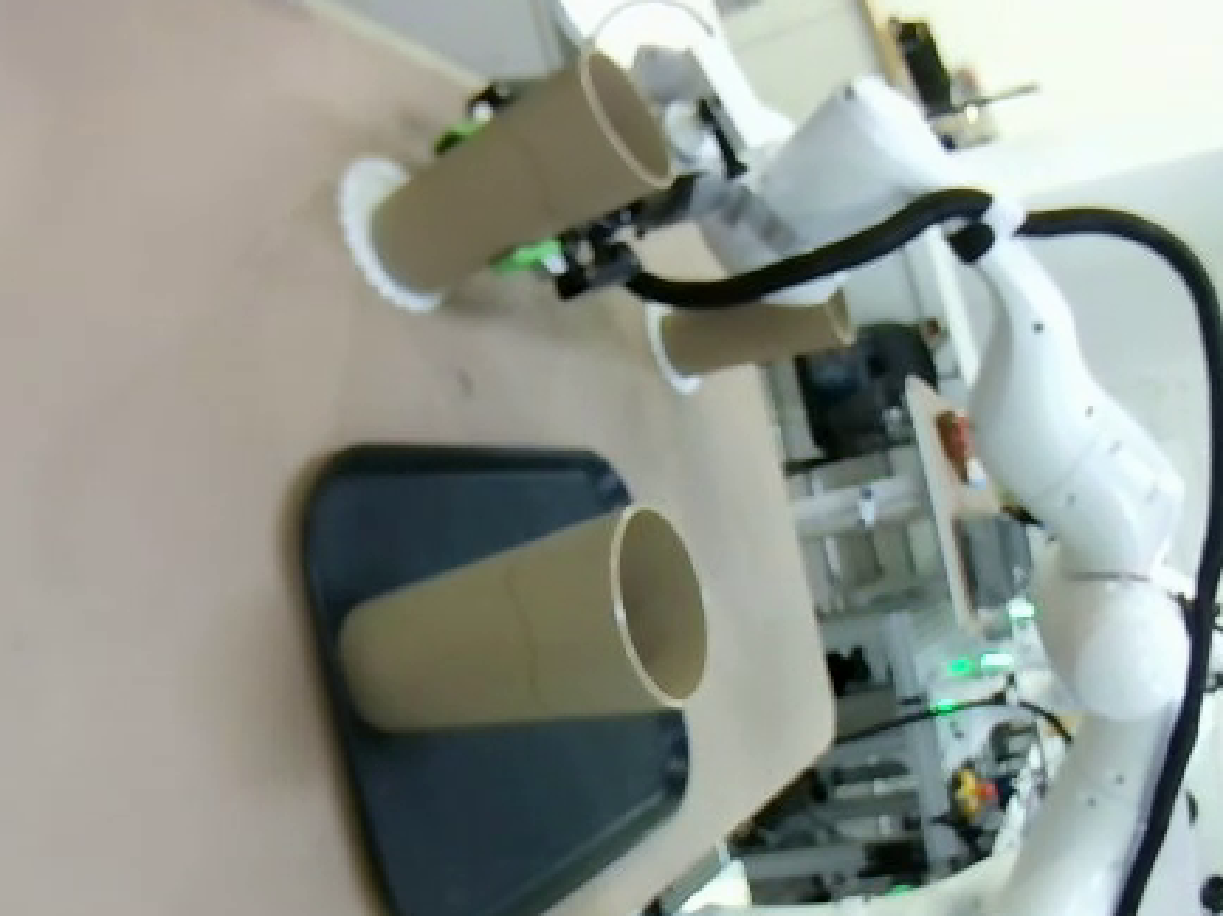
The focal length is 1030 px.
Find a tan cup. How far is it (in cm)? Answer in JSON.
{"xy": [579, 621], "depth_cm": 39.2}
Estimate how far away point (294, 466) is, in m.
0.470
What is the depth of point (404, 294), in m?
0.571
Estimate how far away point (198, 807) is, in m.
0.383
